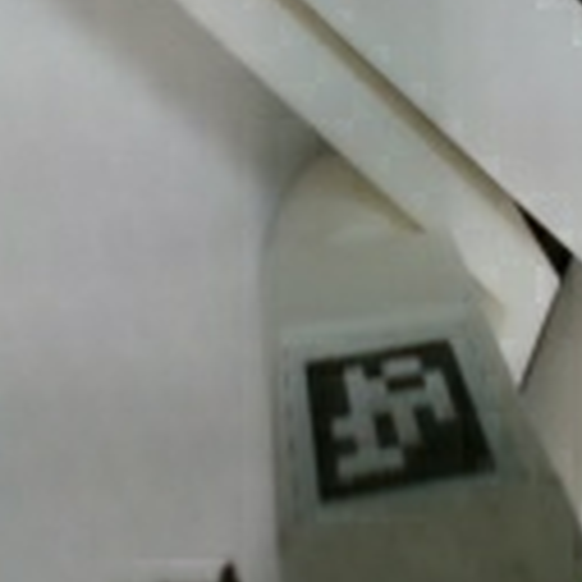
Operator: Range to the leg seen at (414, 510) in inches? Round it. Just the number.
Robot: 3
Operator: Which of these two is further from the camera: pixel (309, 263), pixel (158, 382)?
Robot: pixel (158, 382)
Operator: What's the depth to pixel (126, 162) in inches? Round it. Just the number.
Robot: 5
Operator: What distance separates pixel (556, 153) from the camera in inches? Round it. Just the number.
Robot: 5
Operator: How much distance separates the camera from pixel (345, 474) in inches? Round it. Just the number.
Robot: 3
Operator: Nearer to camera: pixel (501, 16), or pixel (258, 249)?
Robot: pixel (501, 16)
